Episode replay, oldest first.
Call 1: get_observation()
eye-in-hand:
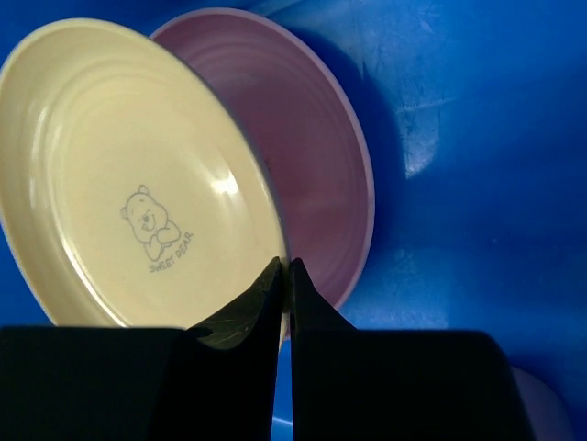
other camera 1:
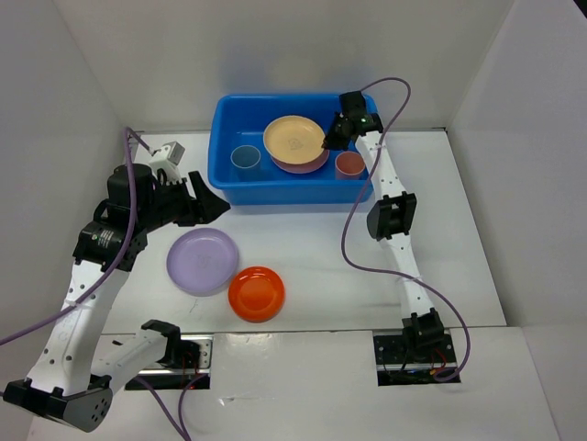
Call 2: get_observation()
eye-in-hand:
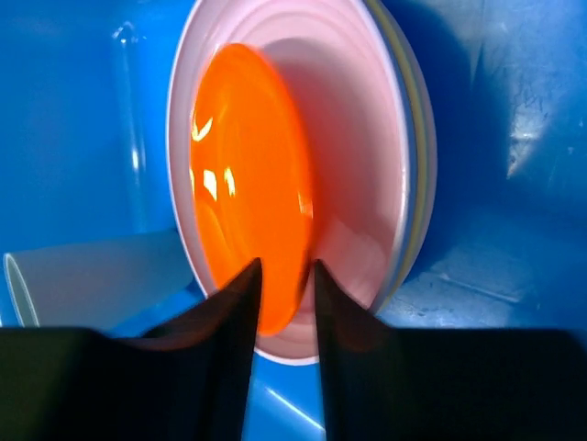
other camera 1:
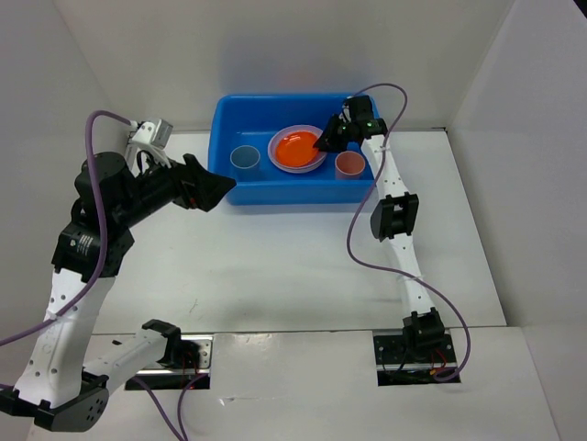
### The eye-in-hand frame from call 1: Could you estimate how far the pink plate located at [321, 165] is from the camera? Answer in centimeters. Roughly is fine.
20 cm

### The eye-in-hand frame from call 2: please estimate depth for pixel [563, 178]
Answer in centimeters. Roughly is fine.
13 cm

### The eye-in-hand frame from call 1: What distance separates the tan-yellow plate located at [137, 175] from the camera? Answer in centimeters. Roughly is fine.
18 cm

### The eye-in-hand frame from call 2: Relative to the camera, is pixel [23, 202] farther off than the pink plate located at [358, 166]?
Yes

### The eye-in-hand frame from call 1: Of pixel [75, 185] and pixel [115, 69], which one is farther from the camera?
Pixel [75, 185]

